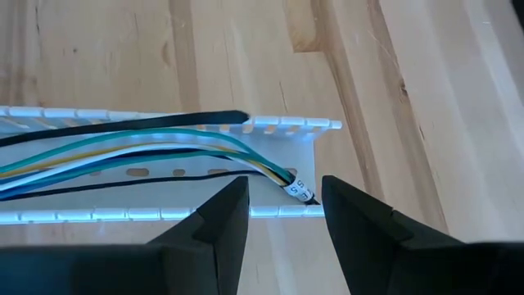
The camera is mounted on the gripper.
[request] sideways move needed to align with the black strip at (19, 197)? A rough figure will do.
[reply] Left 0.15 meters
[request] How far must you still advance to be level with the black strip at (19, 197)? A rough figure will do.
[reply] 0.04 meters
